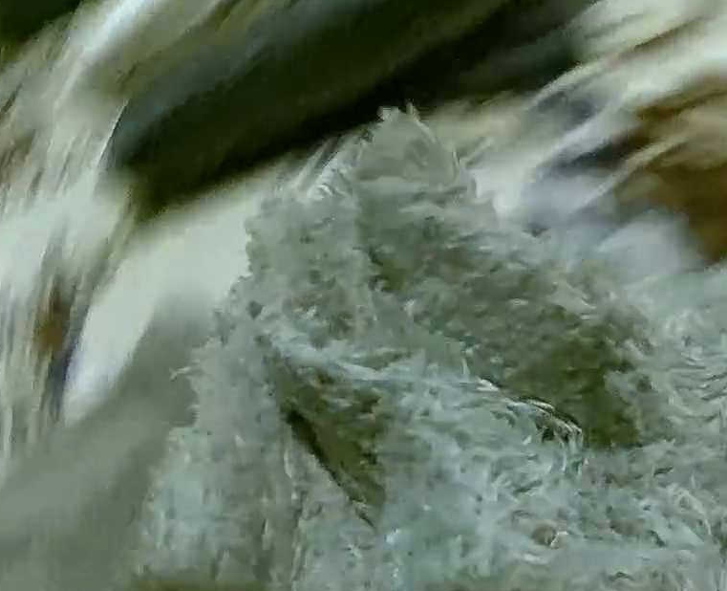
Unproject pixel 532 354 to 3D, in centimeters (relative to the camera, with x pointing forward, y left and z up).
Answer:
(13.3, -3.9, -1.3)

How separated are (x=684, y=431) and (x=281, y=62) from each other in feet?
0.78

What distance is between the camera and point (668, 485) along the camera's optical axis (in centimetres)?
12.2

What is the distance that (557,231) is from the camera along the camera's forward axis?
21.0 cm

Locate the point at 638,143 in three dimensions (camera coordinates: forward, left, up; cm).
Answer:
(21.7, -10.9, 6.6)

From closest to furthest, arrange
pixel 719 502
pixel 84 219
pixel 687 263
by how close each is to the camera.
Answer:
pixel 719 502 → pixel 687 263 → pixel 84 219

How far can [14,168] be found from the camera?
20.11 inches

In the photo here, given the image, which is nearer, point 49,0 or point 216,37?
point 216,37

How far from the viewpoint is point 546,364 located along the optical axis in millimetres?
132

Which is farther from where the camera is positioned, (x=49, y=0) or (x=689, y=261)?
(x=49, y=0)

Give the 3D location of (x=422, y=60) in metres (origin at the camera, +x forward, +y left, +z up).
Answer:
(0.279, -0.027, 0.119)

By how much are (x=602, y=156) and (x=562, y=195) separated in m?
0.03

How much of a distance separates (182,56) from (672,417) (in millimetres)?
258

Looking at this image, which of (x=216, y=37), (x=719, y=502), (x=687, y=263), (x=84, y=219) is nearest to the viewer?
(x=719, y=502)

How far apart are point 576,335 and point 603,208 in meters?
0.10

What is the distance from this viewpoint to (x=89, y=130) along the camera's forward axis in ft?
1.50

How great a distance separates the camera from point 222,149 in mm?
311

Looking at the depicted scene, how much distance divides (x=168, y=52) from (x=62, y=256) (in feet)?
0.57

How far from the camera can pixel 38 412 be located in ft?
0.96

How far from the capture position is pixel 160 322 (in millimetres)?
280

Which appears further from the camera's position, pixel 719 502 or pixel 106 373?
pixel 106 373

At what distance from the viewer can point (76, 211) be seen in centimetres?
38.7

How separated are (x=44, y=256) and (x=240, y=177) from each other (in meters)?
0.18
